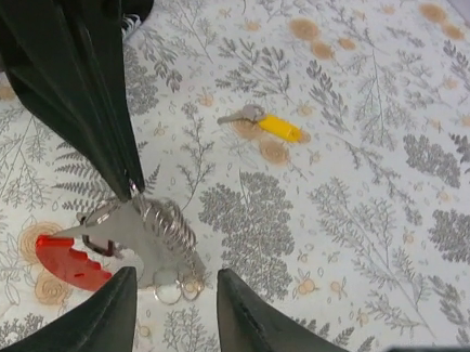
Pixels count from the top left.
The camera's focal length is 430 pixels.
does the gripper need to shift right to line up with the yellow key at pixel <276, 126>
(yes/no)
yes
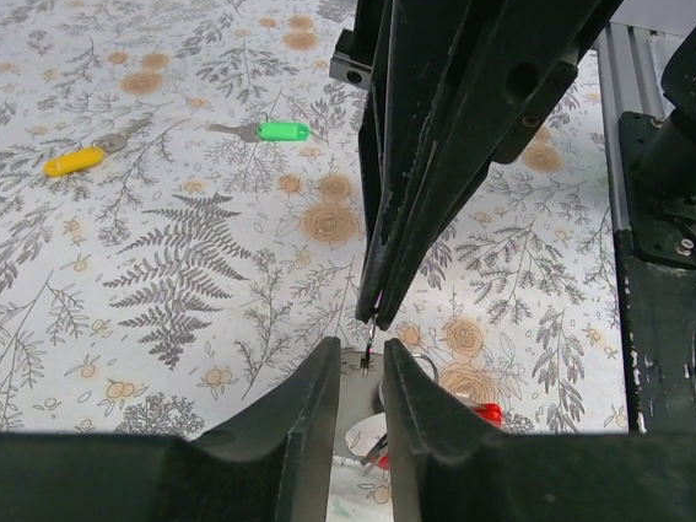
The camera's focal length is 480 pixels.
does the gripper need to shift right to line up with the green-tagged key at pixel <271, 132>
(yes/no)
no
